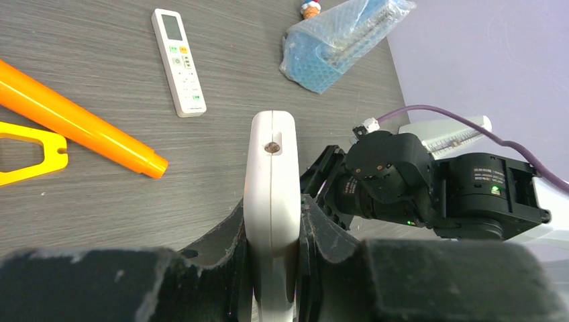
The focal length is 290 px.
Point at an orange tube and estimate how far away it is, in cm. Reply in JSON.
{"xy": [26, 96], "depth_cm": 25.9}
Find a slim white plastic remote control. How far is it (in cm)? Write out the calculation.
Location: (168, 30)
Endpoints: (164, 66), (192, 58)
Span in pixels = √((192 - 164)² + (66 - 58)²) = 29 px
Physical span ≈ 3.9 cm
Depth = focal length × physical span / span in pixels = 290 × 3.9 / 29 = 39.0 cm
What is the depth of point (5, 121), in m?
0.27
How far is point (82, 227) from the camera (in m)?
0.29
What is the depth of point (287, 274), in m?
0.09
